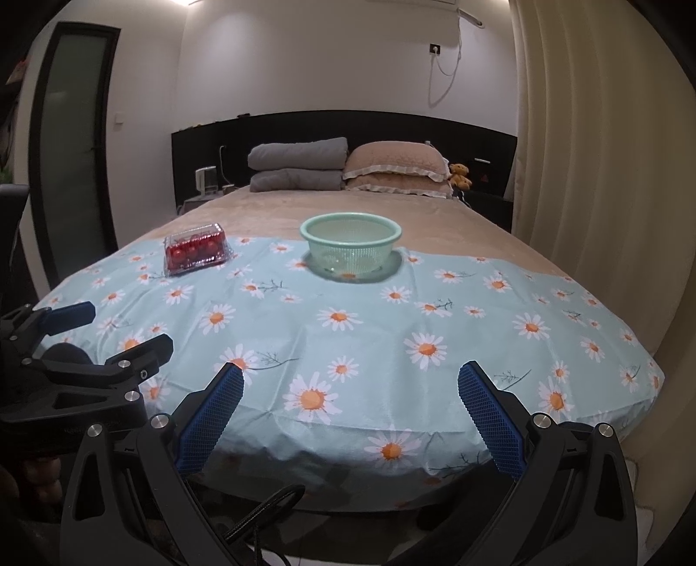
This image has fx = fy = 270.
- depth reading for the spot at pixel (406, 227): 811 mm
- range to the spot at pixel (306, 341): 338 mm
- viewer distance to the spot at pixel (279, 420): 250 mm
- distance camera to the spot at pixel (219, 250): 553 mm
